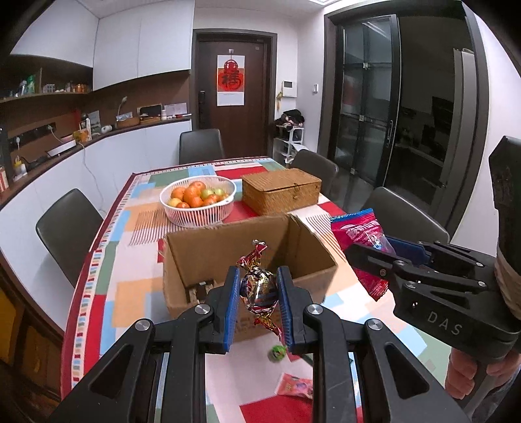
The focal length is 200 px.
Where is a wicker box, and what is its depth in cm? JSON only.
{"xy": [282, 192], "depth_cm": 61.5}
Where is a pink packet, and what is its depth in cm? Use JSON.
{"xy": [295, 387], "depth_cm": 22.1}
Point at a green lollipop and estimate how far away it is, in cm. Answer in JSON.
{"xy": [277, 353], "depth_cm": 26.6}
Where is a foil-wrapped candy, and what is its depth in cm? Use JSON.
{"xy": [259, 288], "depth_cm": 11.0}
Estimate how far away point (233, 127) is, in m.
2.276
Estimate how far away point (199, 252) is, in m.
0.342
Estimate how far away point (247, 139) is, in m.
2.419
